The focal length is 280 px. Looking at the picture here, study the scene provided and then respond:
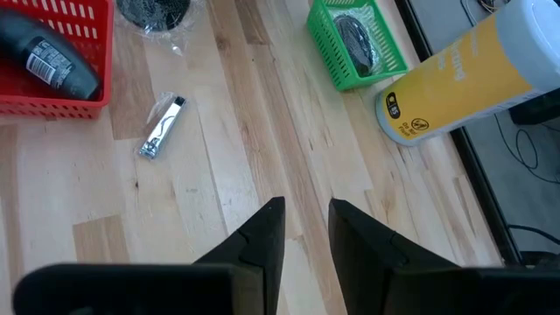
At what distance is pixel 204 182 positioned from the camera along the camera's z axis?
0.31 metres

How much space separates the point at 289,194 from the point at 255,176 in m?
0.05

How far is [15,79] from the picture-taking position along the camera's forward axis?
10.16 inches

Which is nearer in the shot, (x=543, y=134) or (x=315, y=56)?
(x=315, y=56)

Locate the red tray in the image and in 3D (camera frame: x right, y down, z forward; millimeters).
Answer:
(52, 107), at (-185, -42, 230)

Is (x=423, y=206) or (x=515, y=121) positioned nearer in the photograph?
(x=423, y=206)

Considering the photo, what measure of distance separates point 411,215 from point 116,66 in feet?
1.42

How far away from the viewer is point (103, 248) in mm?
254

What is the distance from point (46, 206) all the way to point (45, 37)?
0.14m

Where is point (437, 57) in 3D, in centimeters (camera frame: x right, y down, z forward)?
(20.3, -13.0, 36.2)

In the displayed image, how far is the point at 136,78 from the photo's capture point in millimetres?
311

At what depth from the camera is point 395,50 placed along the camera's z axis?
43.6cm

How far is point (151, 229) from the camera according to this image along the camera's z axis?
0.899ft

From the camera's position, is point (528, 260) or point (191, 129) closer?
point (191, 129)

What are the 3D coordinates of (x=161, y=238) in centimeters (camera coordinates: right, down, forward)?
(-11.5, 7.8, 27.5)

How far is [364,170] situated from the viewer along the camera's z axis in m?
0.41

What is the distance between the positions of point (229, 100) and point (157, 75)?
0.09 m

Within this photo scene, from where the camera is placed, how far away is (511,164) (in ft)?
7.25

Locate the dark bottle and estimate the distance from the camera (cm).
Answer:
(48,53), 23.5 cm
